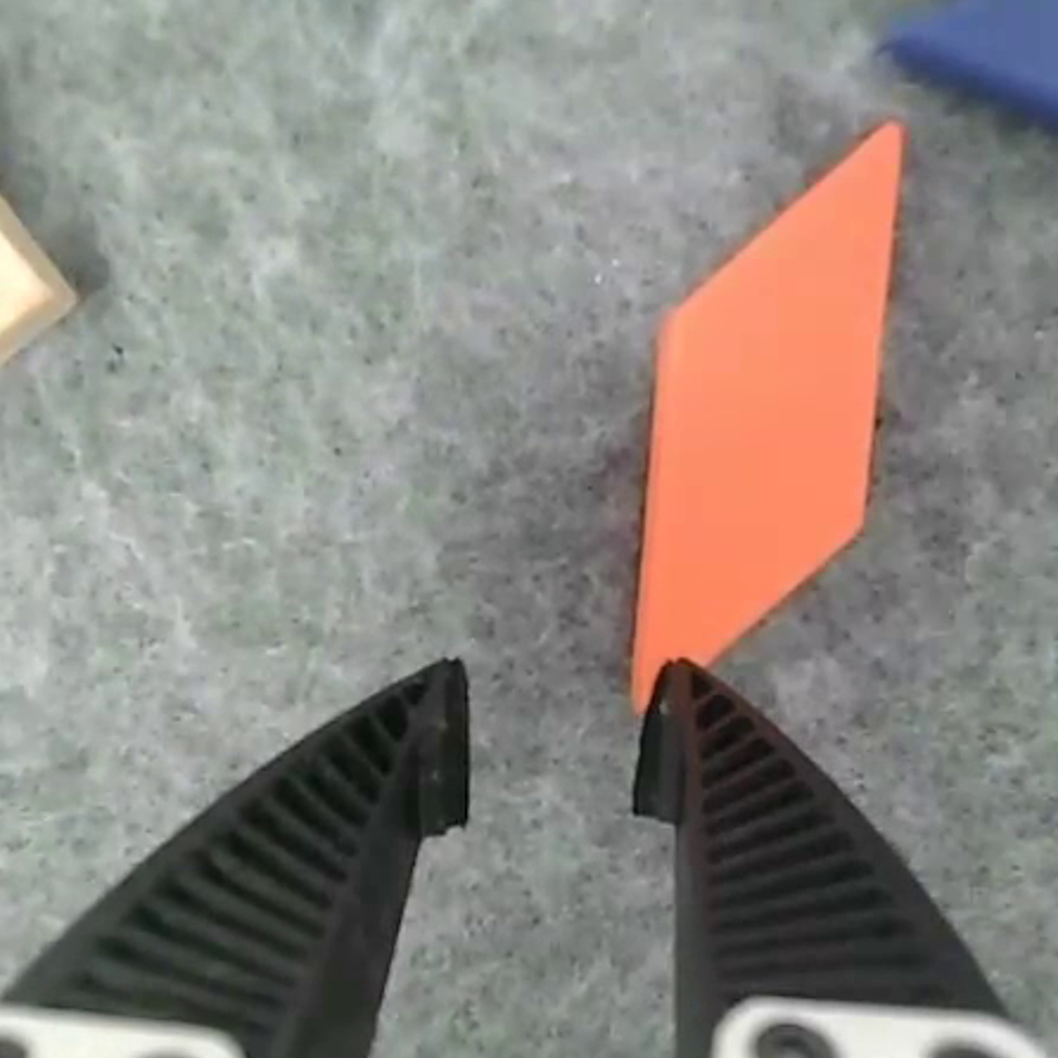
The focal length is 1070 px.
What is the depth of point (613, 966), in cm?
14.2
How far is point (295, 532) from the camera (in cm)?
13.4
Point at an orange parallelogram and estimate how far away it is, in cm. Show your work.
Pixel: (767, 368)
Opposite edges: (655, 404), (872, 427)
Apparent size = sqrt((872 - 655)^2 + (427 - 404)^2) = 218 px
Actual size: about 2.6 cm
Distance from the camera = focal length * actual size / apparent size = 1070 * 2.6 / 218 = 12.8 cm
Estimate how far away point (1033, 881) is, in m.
0.14
